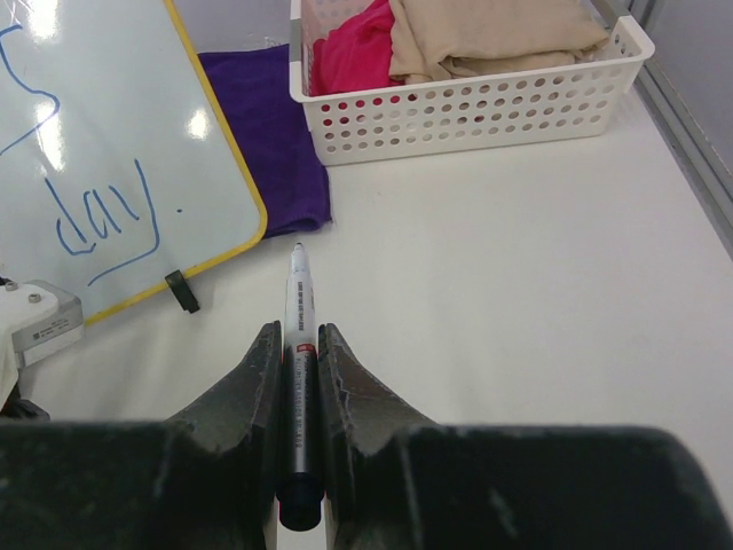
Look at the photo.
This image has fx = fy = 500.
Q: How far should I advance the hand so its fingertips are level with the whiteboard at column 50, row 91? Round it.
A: 23 cm
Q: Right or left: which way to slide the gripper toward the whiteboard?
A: left
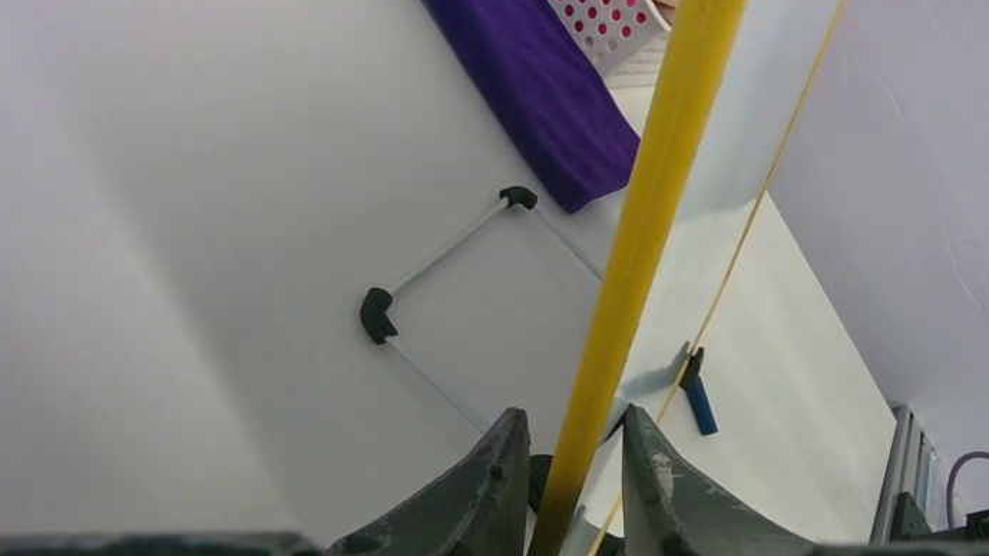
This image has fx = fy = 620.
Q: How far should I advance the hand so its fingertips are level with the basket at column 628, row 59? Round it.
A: 41 cm
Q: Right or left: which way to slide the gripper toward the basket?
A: right
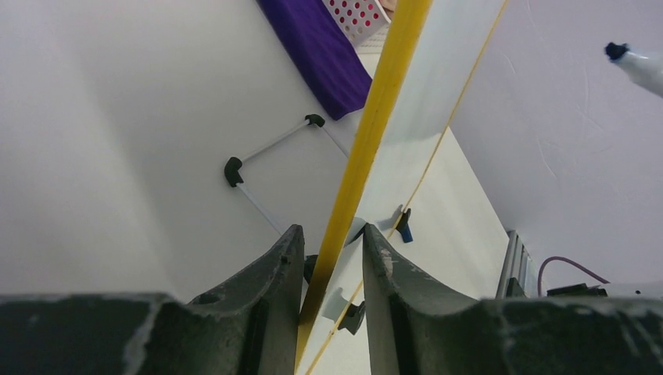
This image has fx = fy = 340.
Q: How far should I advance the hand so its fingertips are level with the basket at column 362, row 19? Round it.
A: 41 cm
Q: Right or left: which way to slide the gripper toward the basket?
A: right
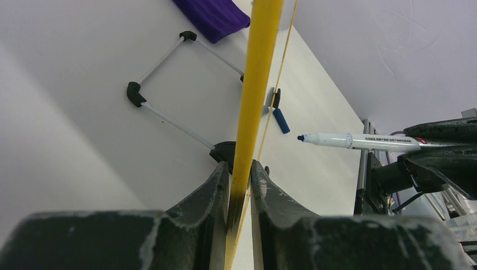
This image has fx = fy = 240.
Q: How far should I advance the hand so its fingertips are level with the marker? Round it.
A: 1 cm
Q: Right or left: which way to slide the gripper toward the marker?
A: right
